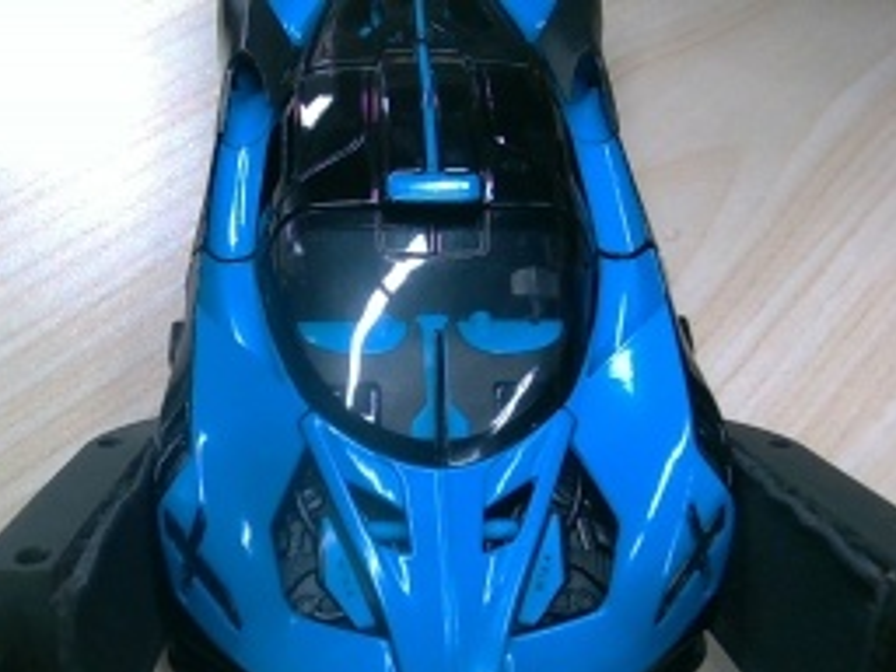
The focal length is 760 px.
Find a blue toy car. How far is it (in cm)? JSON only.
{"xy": [446, 505], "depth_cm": 7.7}
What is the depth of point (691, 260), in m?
0.134
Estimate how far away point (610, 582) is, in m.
0.075
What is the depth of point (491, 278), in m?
0.086
